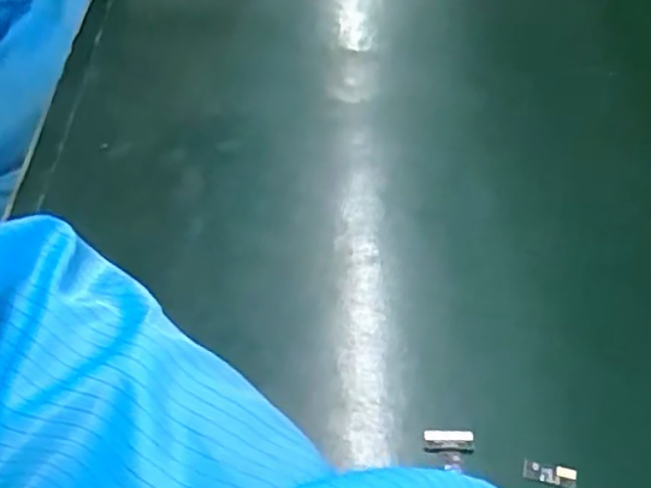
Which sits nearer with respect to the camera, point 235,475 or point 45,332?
point 235,475

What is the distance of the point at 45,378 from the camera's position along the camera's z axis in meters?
0.219

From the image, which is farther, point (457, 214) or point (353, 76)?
point (353, 76)

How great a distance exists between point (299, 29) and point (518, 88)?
0.483 feet

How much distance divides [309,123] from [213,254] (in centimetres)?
10.6

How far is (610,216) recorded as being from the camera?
375 millimetres

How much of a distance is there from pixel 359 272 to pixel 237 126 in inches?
5.18

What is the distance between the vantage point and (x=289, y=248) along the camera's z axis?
1.181 ft

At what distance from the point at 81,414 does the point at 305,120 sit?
0.854ft

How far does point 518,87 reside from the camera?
0.424 meters

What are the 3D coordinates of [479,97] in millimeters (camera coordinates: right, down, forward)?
(87, -82, 424)

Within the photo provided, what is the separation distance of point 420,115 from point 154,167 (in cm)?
15.3

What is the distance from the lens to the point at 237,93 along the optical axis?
0.452m

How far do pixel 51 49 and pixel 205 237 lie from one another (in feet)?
1.482

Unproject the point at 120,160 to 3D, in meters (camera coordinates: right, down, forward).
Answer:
(-0.117, -0.047, 0.412)

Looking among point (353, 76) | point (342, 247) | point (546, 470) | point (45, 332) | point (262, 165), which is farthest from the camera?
point (353, 76)

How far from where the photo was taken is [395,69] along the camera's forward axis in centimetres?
46.2

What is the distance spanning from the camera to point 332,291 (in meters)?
0.340

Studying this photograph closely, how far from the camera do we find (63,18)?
743 mm

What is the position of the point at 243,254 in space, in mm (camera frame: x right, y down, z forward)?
(-42, 6, 367)

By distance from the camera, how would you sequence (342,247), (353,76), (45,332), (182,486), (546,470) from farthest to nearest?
(353,76) > (342,247) > (546,470) > (45,332) > (182,486)

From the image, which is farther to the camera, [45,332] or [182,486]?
[45,332]

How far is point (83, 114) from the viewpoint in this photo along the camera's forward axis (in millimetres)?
438
